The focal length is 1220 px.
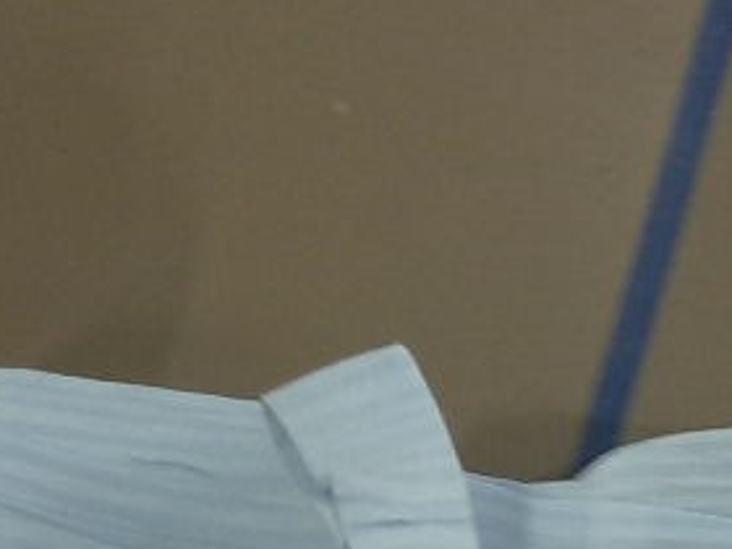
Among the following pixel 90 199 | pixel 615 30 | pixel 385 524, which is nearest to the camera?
pixel 385 524

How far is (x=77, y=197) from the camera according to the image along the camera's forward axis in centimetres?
25.1

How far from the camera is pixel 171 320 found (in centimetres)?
25.1

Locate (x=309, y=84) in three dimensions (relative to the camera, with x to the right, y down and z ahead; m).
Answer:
(-0.011, -0.039, 0.263)

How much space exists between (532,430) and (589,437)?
0.044 ft

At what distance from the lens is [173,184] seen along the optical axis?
0.837 ft

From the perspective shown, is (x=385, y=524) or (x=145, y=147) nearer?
(x=385, y=524)

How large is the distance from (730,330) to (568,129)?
59 mm

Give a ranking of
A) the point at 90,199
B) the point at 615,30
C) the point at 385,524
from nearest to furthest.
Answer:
the point at 385,524 → the point at 90,199 → the point at 615,30

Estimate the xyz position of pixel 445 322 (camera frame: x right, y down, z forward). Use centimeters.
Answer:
(1.7, 1.0, 26.2)

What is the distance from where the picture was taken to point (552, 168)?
0.27 m

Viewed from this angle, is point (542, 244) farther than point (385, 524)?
Yes

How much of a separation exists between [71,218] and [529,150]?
0.10 m

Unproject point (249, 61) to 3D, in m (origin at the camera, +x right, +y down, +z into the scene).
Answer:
(-0.024, -0.044, 0.261)

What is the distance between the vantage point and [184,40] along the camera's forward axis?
25.9 cm

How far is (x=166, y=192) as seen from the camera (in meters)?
0.26

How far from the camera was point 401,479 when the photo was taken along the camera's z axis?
0.19 meters

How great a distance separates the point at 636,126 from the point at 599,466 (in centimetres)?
7.8

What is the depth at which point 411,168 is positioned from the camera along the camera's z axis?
265 mm

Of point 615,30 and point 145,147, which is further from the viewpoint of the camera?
point 615,30

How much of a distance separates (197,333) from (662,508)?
0.11 m

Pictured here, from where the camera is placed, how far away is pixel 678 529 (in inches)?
10.16

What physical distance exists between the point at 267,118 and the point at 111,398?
0.07m
